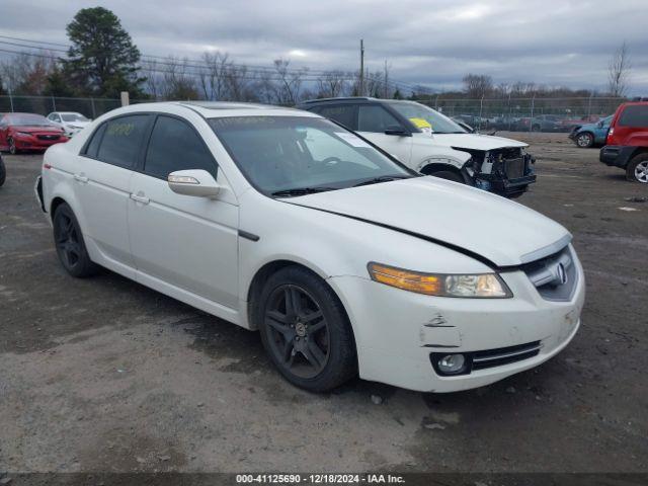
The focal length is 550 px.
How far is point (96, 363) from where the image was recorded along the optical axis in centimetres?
361

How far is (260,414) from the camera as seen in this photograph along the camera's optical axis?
9.96ft

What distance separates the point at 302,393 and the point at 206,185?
142 centimetres

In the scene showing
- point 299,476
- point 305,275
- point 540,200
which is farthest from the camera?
point 540,200

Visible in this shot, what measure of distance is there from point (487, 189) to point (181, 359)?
5.42 meters

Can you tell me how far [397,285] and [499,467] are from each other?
98 centimetres

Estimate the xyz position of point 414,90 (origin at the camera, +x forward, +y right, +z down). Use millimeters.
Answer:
(51781, 8573, -14416)

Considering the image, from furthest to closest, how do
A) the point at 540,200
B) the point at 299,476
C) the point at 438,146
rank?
the point at 540,200 → the point at 438,146 → the point at 299,476

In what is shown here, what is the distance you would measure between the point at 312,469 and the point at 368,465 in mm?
267

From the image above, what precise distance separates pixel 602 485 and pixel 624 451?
1.11 feet

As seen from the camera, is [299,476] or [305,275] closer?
[299,476]

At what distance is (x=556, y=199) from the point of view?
400 inches

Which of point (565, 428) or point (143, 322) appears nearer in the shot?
point (565, 428)

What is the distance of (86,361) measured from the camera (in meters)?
3.64

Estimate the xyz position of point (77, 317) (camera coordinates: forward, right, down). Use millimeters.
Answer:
(4383, -1974, 596)

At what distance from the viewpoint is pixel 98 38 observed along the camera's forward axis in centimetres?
5125

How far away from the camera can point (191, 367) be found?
357 centimetres

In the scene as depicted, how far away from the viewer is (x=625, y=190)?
11.4m

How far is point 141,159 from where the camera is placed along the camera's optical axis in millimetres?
4297

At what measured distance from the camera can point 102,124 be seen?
4930 millimetres

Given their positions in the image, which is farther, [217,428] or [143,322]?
[143,322]

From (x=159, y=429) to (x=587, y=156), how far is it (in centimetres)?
2041

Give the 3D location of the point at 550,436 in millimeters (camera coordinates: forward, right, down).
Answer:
(2834, 1172, 1004)
